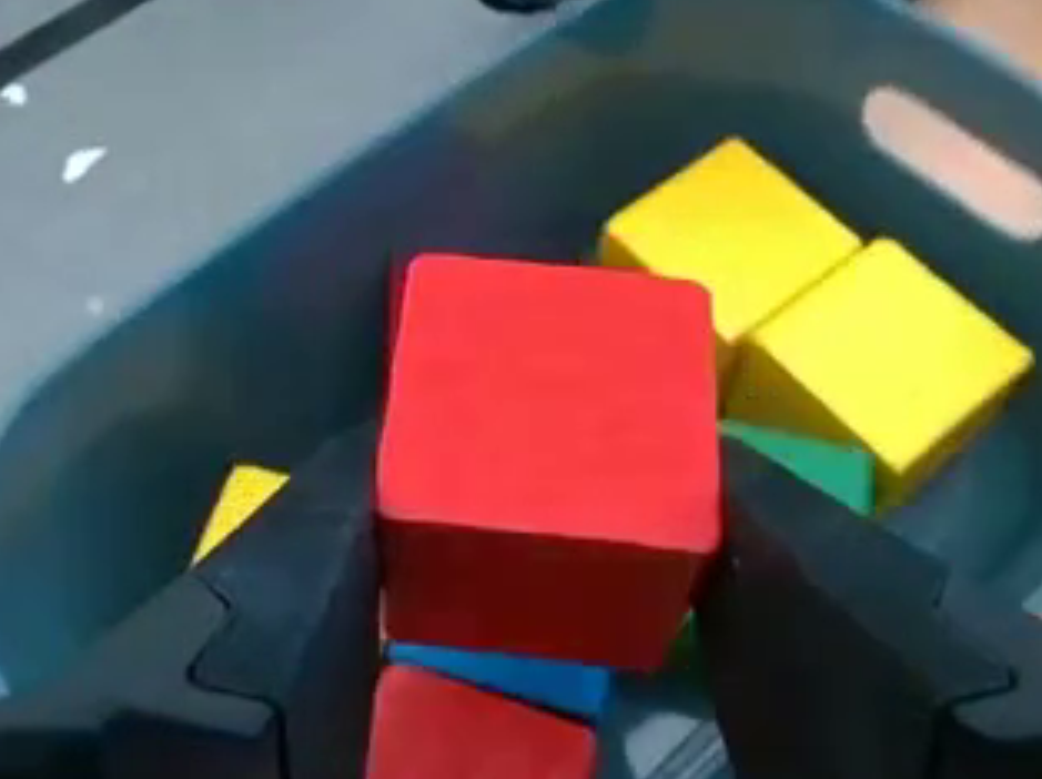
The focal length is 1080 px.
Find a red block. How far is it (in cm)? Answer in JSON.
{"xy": [550, 394], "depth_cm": 9.8}
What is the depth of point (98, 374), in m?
0.136
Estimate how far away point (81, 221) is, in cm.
125.4
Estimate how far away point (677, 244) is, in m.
0.170
